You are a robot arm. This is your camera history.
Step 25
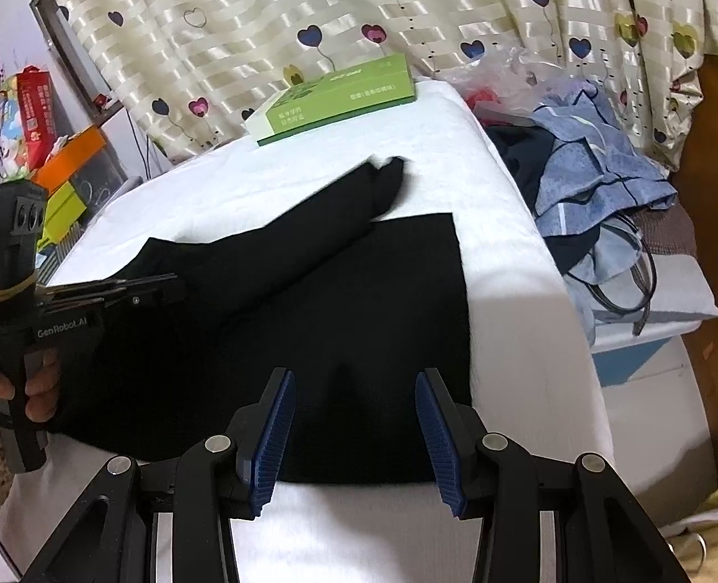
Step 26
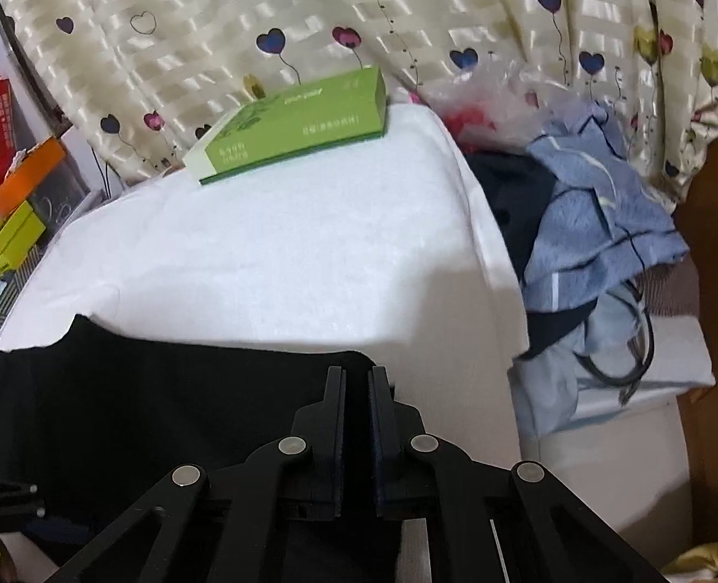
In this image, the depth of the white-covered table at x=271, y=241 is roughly 258 millimeters.
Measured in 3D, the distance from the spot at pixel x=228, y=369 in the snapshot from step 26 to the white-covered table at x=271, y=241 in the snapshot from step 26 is 116 millimeters.
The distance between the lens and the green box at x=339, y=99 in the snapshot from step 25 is 393 millimeters.
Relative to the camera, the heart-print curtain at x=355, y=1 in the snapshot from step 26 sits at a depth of 369 millimeters.
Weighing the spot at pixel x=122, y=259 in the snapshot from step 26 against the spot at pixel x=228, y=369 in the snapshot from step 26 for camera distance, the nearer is the spot at pixel x=228, y=369 in the snapshot from step 26.
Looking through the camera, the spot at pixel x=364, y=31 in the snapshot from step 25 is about 493 millimeters away.
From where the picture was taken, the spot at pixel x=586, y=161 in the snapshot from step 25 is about 364 millimeters away.
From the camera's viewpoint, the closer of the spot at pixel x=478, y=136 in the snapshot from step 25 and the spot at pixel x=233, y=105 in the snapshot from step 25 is the spot at pixel x=478, y=136 in the snapshot from step 25.
